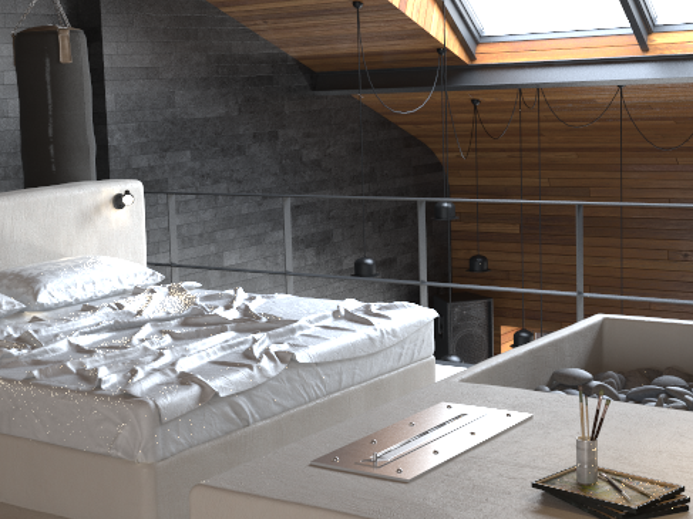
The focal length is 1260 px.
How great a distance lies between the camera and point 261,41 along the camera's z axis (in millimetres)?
9593

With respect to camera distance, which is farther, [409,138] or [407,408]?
[409,138]

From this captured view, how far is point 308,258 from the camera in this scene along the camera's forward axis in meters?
10.3

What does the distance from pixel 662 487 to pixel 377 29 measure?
6.45 m

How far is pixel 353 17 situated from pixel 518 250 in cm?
374

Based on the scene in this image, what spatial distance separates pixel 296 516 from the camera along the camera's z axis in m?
3.01

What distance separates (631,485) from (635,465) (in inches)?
11.5

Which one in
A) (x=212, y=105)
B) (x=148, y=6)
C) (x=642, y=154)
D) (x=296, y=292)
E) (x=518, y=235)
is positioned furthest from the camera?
(x=518, y=235)

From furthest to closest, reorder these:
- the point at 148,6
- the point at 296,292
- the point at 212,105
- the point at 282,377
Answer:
the point at 296,292
the point at 212,105
the point at 148,6
the point at 282,377

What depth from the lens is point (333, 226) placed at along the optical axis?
1056cm

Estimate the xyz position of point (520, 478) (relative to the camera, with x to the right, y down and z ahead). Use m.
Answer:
(0.43, 0.54, 3.19)

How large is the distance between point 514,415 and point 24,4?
524 cm

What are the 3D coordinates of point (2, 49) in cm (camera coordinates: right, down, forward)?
(-214, -131, 769)

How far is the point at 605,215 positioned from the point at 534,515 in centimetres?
873

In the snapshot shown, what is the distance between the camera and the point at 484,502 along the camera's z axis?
301 centimetres

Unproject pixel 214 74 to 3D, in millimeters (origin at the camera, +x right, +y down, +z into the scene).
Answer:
(-966, -1350, 9148)

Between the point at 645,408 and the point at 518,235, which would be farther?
the point at 518,235

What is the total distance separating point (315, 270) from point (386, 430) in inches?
266

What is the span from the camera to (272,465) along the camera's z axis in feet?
10.9

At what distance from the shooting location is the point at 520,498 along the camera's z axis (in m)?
3.04

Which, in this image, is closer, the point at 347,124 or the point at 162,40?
the point at 162,40

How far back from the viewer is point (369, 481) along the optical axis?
3.18m

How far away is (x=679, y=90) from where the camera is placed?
9304mm
